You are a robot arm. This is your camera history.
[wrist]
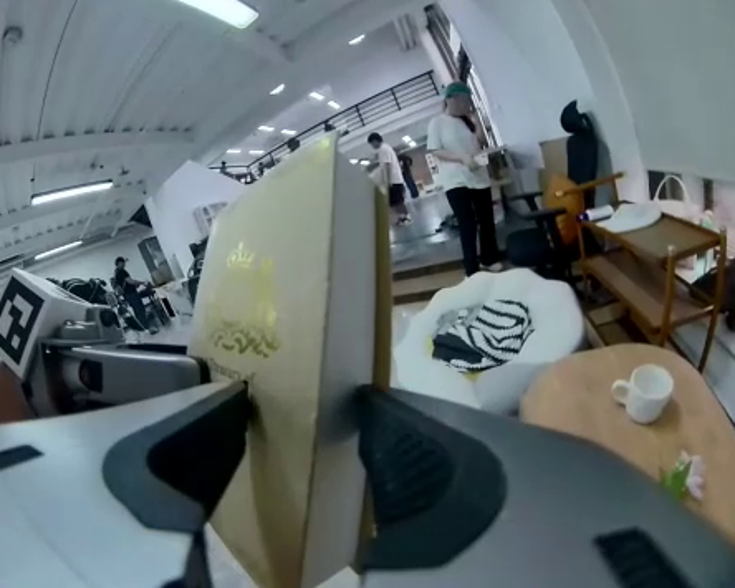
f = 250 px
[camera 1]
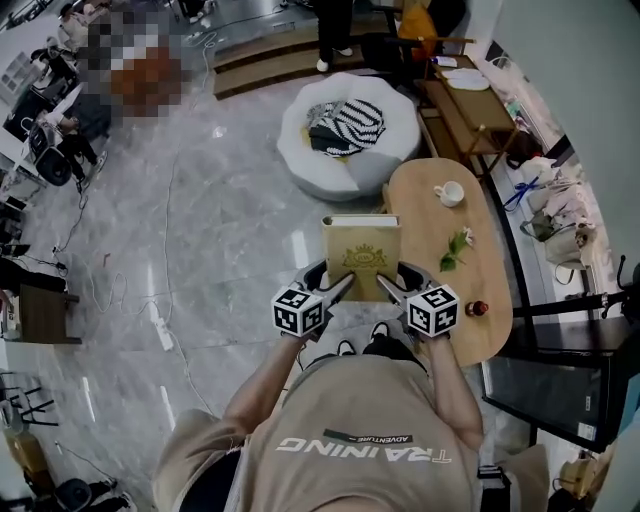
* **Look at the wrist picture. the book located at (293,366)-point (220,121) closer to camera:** book located at (293,366)
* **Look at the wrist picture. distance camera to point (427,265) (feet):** 8
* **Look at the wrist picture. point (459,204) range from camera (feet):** 6
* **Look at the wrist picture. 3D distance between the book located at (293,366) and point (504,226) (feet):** 10
